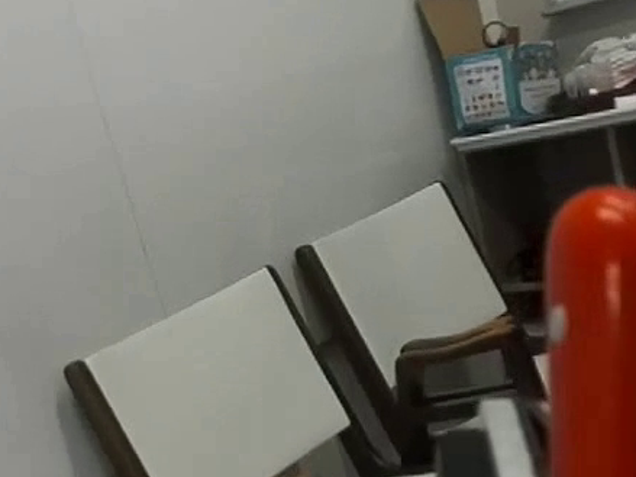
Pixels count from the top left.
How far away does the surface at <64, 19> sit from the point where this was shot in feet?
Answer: 5.7 ft
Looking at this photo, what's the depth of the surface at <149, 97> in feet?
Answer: 6.1 ft
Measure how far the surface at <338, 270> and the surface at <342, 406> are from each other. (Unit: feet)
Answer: 1.0 ft
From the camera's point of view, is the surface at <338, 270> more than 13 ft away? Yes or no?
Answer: no
